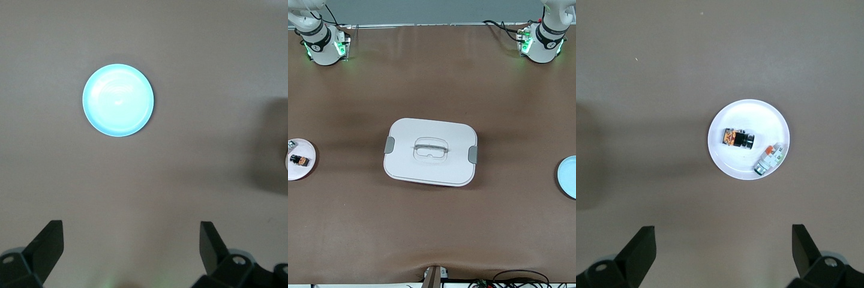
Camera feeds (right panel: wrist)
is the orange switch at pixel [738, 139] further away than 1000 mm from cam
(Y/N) N
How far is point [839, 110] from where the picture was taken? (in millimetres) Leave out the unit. 514
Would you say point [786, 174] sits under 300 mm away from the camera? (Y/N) N
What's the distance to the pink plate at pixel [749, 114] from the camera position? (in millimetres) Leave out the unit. 521
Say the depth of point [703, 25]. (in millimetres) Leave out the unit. 488
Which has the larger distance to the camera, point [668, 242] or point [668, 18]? point [668, 242]
